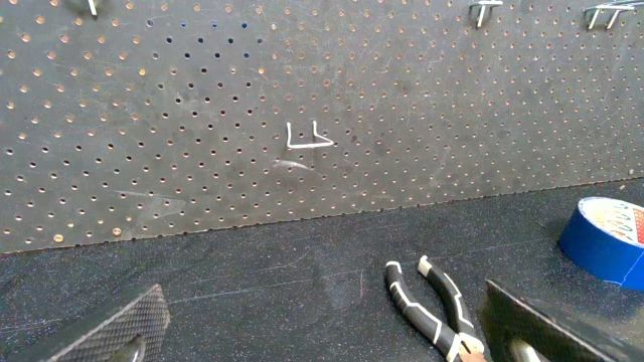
fingertips to the perforated pegboard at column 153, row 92 under 13 centimetres?
A: No B: Yes
Answer: A
How much does the wrist need to advance for the fingertips to be even with the pliers?
A: 9.7 centimetres B: 17.6 centimetres C: 5.4 centimetres
Answer: A
The gripper needs to line up with the pliers; what side-to-side move does that take?
A: left 9.9 centimetres B: right 9.9 centimetres
Answer: B
